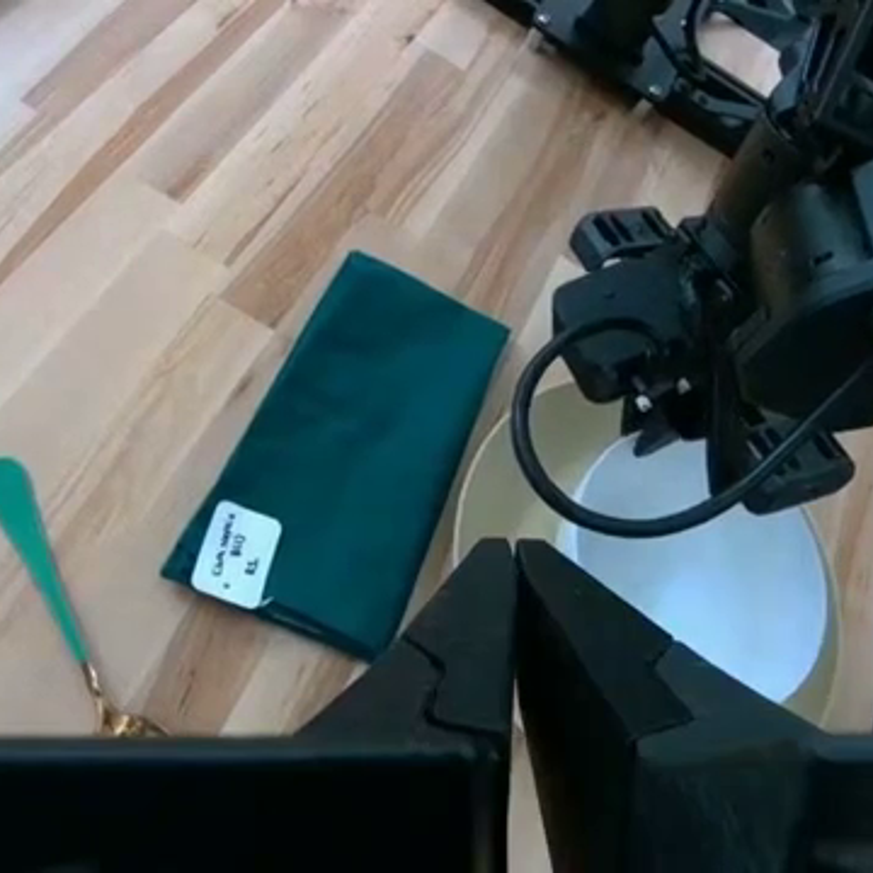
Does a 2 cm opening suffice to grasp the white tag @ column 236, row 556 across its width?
nope
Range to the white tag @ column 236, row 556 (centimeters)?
about 39.2 cm
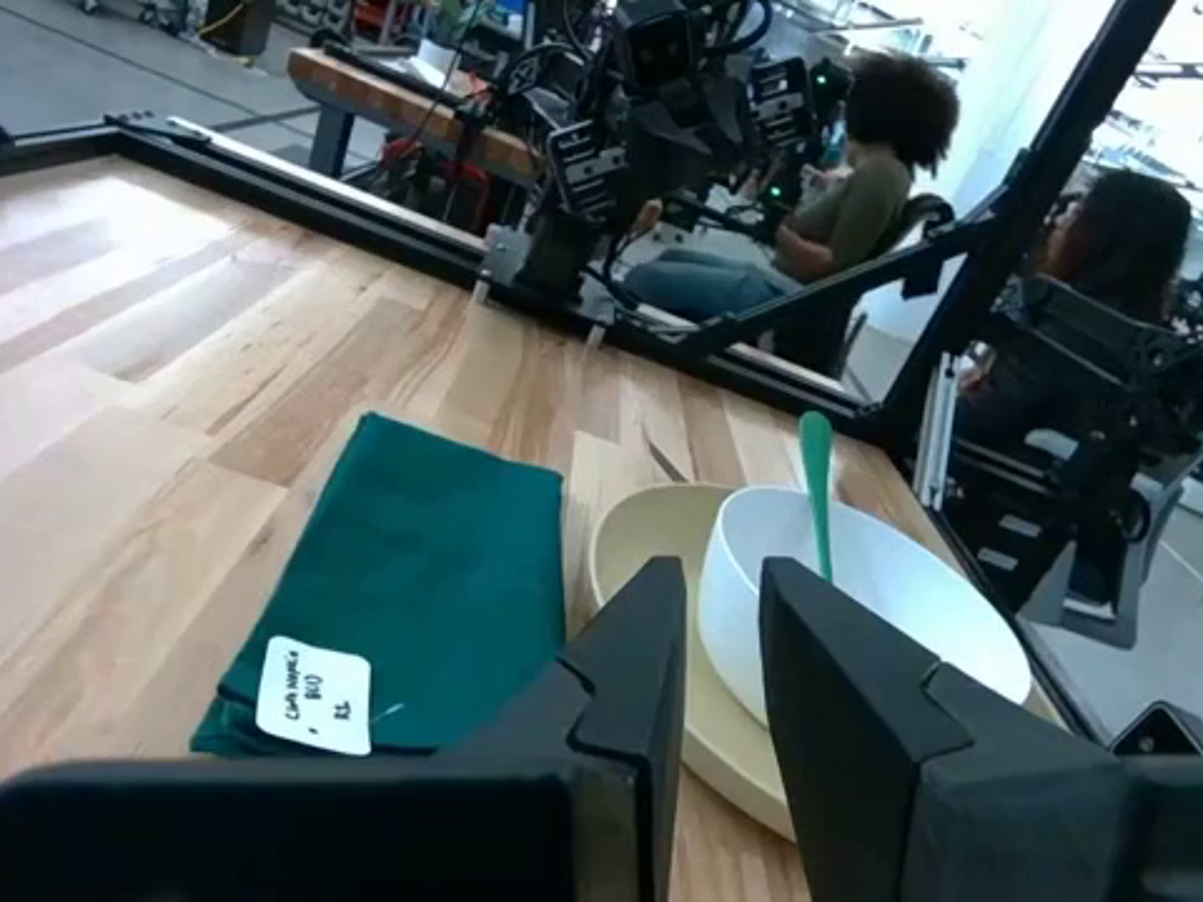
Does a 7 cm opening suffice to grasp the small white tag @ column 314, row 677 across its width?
yep
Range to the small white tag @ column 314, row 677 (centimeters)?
about 26.9 cm
